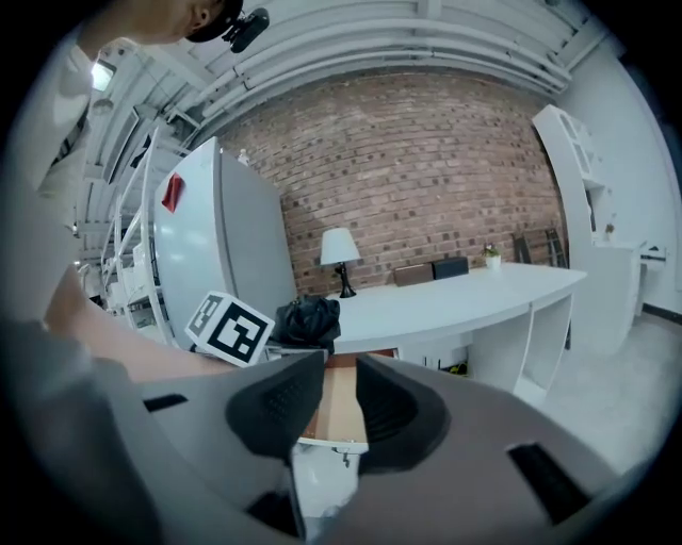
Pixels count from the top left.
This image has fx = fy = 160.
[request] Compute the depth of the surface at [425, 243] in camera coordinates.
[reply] Approx. 35.8 in.
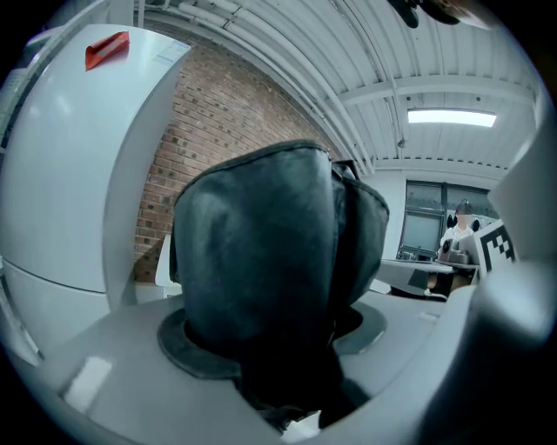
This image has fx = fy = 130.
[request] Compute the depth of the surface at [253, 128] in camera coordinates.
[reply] Approx. 40.8 in.
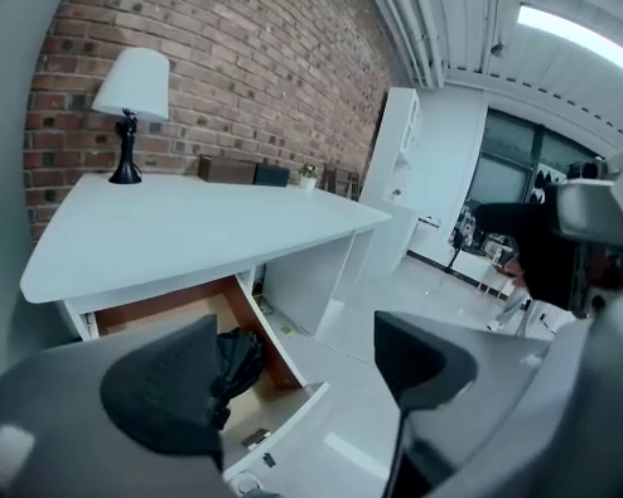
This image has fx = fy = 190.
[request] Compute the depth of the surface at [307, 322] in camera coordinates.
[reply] Approx. 42.1 in.
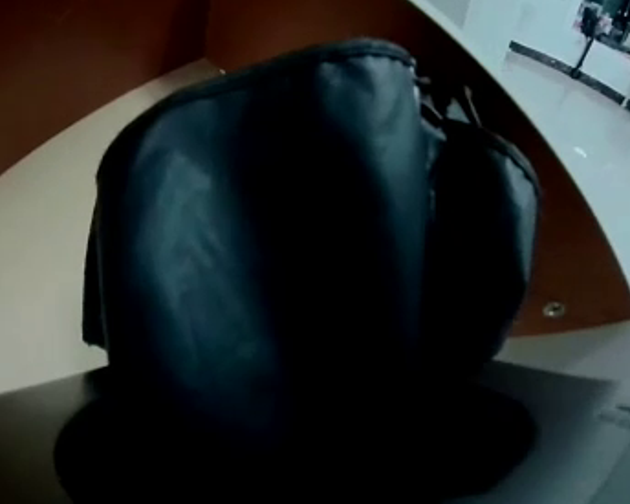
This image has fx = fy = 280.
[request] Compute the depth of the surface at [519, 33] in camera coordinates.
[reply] Approx. 63.2 in.
